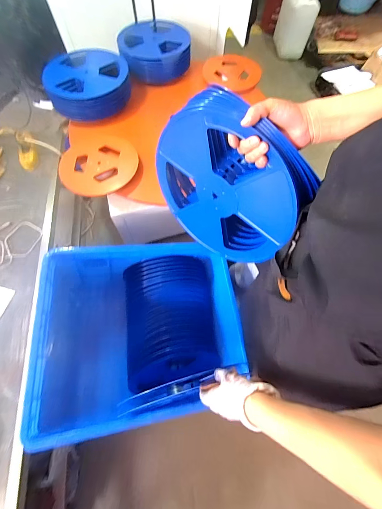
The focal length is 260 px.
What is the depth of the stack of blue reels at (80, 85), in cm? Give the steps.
Edge pixels: (42, 84), (131, 84)
True size: about 37.2 cm
Size in pixels = 131 - 42 = 89 px
Depth = focal length * true size / size in pixels = 260 * 37.2 / 89 = 108.7 cm
